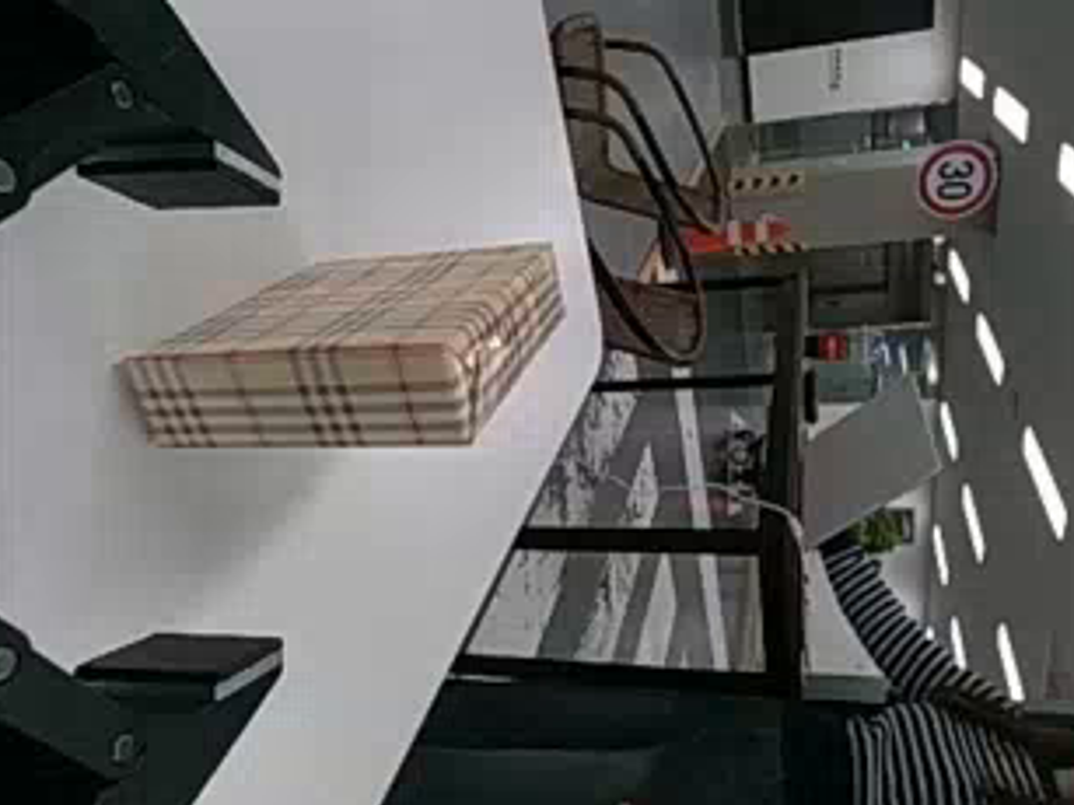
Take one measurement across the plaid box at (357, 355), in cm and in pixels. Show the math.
Actual span ≈ 12.6 cm
Edges: (127, 374), (542, 340)
Span in pixels = √((542 − 127)² + (374 − 340)²) = 416 px
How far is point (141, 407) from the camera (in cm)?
23.0
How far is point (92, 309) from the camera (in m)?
0.217
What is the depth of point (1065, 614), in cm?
565.8
